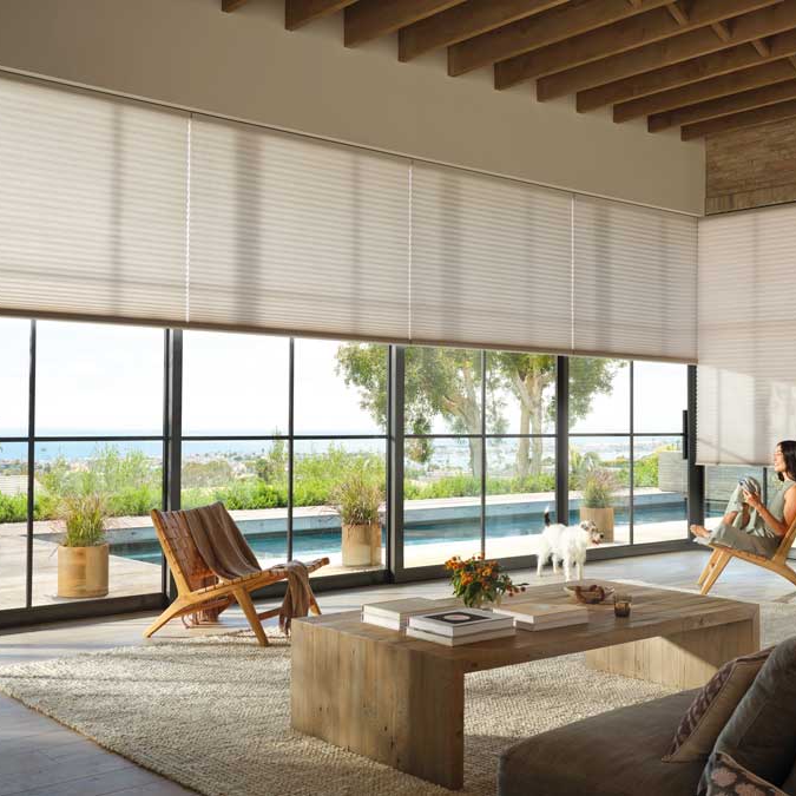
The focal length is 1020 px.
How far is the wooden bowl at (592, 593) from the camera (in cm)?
459.8
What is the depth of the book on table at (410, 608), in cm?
410.2
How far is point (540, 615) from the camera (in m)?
4.12
